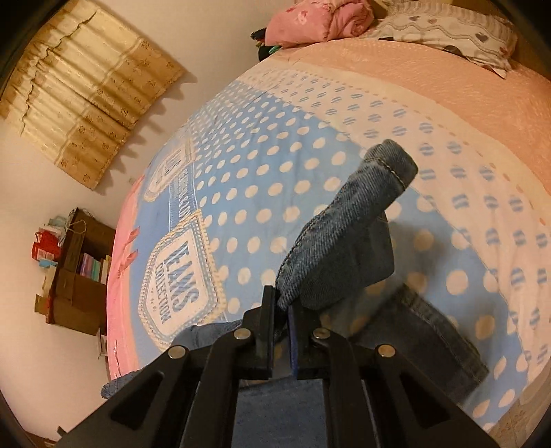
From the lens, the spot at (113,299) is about 61.2 centimetres away.
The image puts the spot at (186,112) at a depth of 165.7 centimetres.
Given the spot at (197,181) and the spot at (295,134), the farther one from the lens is the spot at (197,181).
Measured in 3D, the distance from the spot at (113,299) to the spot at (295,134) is 84.9 centimetres.
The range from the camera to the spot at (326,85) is 51.7 centimetres.
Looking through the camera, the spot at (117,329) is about 53.0 centimetres away.
